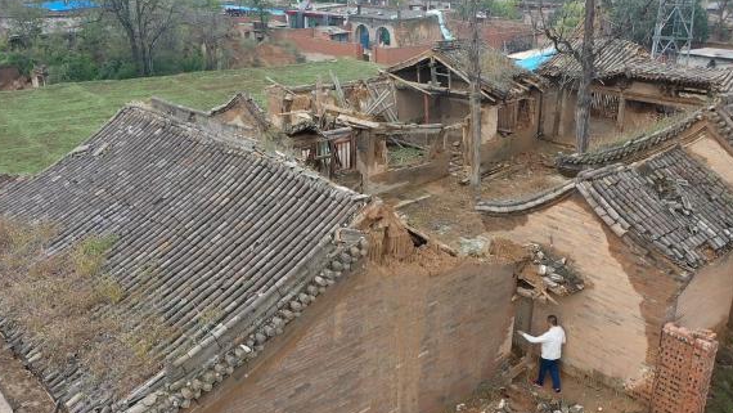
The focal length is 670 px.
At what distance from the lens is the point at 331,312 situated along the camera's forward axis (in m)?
8.46

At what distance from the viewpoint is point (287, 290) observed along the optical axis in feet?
26.8

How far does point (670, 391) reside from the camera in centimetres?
1045

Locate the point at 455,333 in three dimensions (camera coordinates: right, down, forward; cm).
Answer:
(140, 200, 1049)

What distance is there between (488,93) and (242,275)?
15.7m

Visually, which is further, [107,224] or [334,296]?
[107,224]

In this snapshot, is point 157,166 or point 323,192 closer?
point 323,192

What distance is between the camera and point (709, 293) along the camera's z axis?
11955 mm

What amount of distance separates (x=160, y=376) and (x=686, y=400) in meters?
7.83

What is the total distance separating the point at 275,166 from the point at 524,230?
462 centimetres

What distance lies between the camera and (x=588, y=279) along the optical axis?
11133 millimetres

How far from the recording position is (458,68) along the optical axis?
23482 millimetres

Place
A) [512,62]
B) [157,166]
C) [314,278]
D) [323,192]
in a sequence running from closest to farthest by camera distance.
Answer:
[314,278] → [323,192] → [157,166] → [512,62]

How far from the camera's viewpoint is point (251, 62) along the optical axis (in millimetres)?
51324

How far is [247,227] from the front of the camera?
9.77 meters

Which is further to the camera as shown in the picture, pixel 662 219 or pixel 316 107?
pixel 316 107

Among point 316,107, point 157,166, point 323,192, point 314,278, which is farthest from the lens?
point 316,107

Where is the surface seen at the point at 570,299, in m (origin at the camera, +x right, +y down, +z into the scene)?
(3.51, 1.59, 11.48)

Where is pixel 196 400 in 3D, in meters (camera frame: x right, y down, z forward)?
(-1.89, 2.16, 7.42)

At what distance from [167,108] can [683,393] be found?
38.1 ft

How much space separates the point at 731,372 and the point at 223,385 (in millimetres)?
9344

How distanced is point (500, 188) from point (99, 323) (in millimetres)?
14657

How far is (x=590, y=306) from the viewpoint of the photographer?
1127cm
